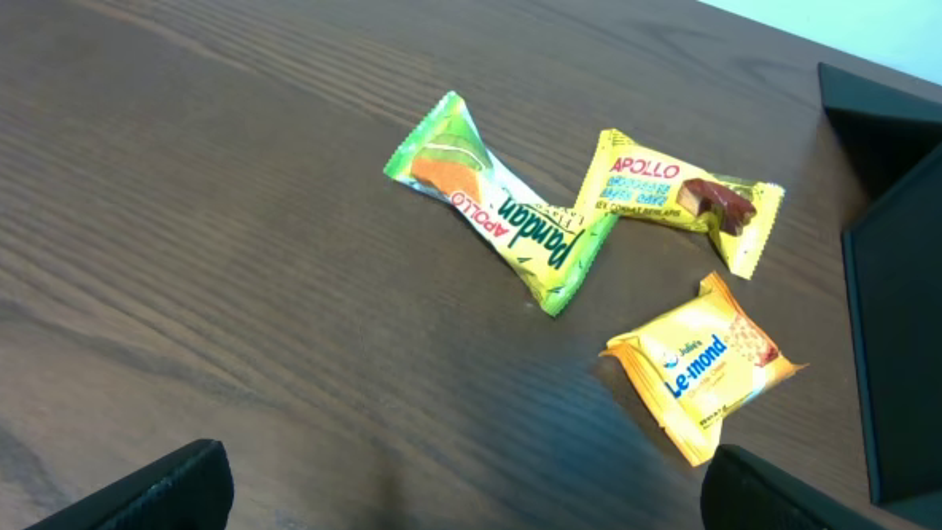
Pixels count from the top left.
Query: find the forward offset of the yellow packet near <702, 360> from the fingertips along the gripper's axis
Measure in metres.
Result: 0.112 m
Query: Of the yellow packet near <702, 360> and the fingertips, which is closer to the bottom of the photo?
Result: The fingertips
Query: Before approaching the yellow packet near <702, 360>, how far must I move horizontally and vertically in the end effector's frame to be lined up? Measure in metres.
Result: Right 0.101 m and down 0.052 m
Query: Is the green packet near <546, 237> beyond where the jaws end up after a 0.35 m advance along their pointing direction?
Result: No
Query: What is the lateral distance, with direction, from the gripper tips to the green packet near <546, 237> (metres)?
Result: Right 0.038 m
